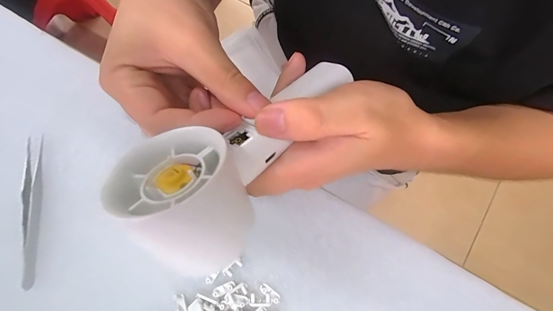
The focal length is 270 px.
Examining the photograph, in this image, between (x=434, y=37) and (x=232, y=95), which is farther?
(x=434, y=37)

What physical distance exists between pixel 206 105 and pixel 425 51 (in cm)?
21.0

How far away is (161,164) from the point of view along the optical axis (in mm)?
136

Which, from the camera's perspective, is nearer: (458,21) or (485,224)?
(458,21)

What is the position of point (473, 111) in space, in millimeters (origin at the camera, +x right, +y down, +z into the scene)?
(192, -43, 259)

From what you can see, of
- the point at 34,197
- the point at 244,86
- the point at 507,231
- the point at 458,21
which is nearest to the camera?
the point at 244,86

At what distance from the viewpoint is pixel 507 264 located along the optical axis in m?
0.899

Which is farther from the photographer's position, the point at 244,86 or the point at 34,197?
the point at 34,197

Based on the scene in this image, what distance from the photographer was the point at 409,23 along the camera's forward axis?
0.750ft

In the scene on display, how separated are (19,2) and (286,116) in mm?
776

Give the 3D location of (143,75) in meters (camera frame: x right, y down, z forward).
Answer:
(-0.074, -0.045, 0.148)

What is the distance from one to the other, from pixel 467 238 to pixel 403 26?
94.9 cm

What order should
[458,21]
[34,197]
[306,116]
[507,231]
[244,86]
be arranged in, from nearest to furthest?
[306,116]
[244,86]
[458,21]
[34,197]
[507,231]

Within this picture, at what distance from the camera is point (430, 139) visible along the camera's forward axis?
0.552 ft

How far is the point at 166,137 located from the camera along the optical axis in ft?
0.470

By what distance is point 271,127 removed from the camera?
5.55 inches

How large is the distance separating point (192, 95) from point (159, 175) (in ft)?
0.227

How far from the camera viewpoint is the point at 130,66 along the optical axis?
14.7 cm

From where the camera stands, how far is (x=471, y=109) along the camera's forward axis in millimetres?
261

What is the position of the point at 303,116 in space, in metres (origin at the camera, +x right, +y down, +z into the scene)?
(0.013, -0.019, 0.130)

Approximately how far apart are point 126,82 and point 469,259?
110.3cm

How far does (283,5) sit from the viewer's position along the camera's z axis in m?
0.338

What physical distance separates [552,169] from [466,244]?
83.1 centimetres
